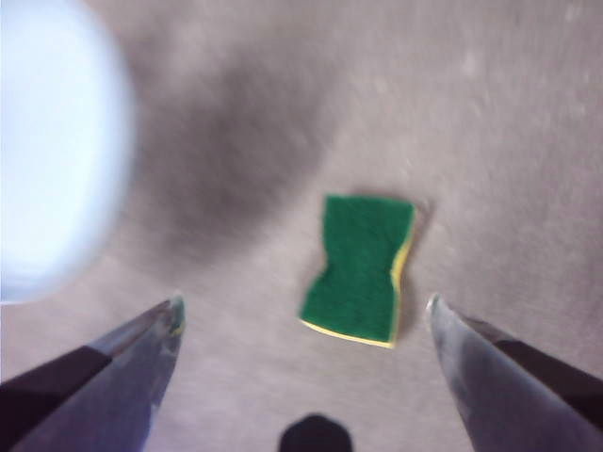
<question>What forward advance puts the fingertips level with the sponge?
A: 23.1 cm B: 13.7 cm</question>
<answer>B</answer>
<question>Determine whether the gripper is lined up with the sponge to a tolerance of 4.2 cm.
A: No B: Yes</question>
<answer>A</answer>
